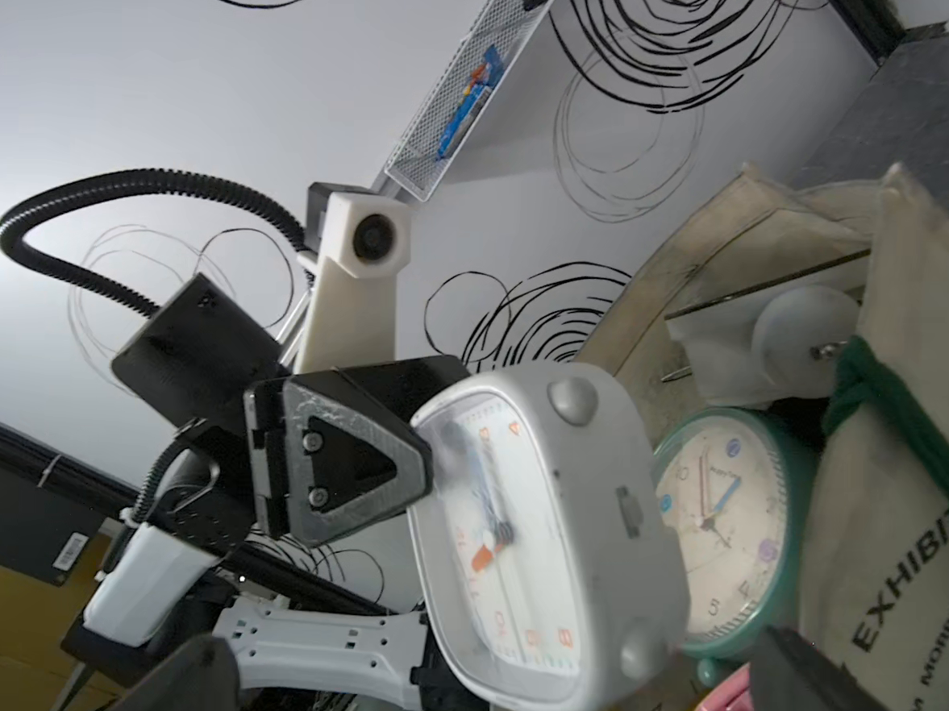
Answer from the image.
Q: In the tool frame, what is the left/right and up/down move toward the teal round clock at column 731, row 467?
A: 12.9 cm to the right; 9.8 cm down
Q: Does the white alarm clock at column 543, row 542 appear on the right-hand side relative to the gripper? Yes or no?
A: yes
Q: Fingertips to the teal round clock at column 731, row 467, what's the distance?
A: 23.9 cm
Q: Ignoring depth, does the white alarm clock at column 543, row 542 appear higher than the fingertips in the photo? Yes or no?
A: yes
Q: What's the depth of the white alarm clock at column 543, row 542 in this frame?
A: 14.3 cm
